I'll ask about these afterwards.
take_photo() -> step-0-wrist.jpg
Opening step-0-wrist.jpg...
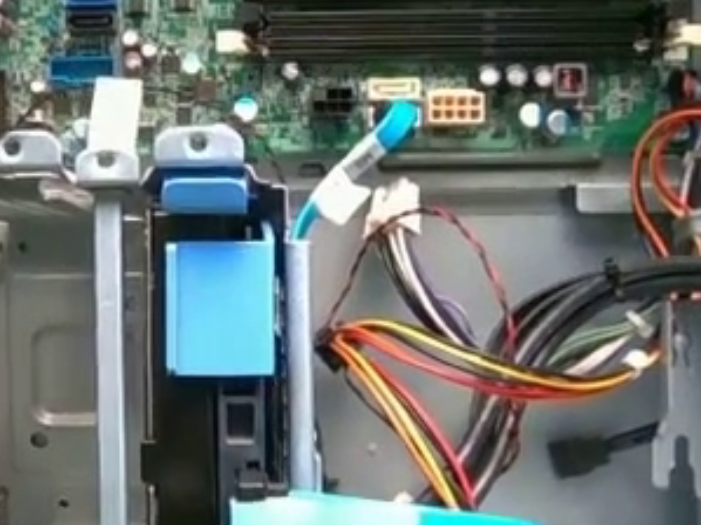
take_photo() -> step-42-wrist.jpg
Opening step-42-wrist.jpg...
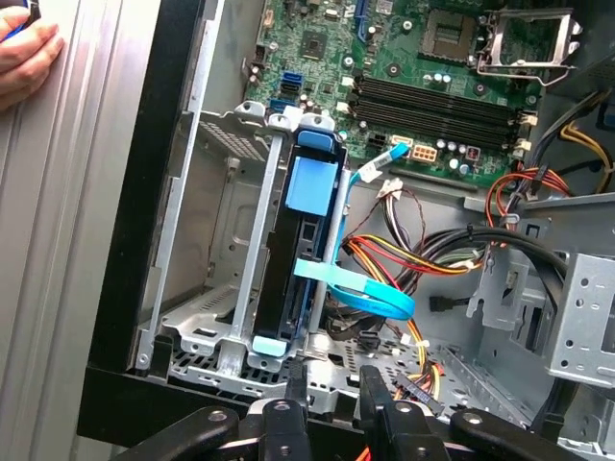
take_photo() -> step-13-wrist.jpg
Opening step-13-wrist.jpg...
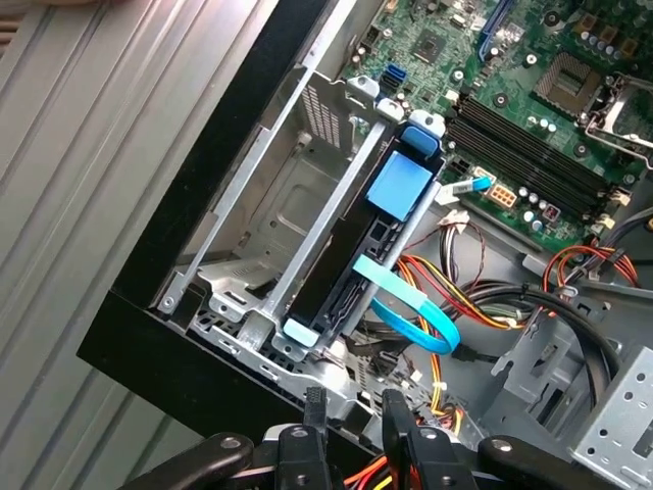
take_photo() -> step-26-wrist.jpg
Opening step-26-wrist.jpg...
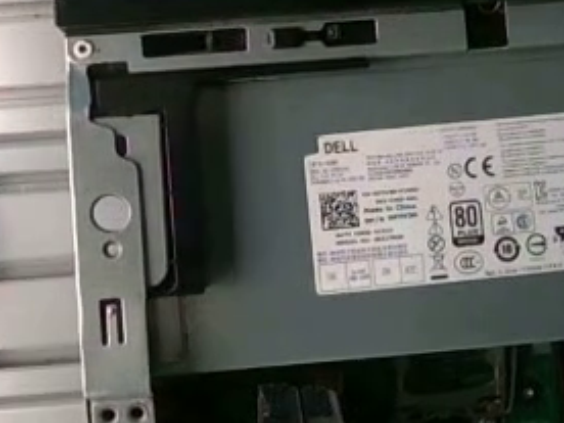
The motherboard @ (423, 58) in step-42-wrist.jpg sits 12.7 inches from the camera.
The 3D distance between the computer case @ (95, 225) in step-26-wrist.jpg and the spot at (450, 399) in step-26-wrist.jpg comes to 8.4 inches.
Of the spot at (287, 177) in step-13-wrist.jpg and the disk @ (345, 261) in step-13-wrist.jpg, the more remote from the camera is the spot at (287, 177) in step-13-wrist.jpg.
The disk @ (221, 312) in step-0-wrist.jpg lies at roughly 7.0 inches from the camera.
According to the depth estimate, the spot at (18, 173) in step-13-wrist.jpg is 14.1 inches from the camera.
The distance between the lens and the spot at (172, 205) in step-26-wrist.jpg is 8.0 inches.
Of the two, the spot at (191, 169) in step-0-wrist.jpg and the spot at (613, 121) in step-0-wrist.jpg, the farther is the spot at (613, 121) in step-0-wrist.jpg.
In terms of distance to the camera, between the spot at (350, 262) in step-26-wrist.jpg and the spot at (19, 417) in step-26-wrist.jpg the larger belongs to the spot at (19, 417) in step-26-wrist.jpg.
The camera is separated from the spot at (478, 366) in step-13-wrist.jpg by 13.5 inches.
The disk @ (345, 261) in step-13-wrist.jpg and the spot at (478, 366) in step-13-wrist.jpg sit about 8.4 inches from each other.
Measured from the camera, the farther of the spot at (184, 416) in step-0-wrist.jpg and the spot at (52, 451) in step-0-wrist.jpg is the spot at (52, 451) in step-0-wrist.jpg.
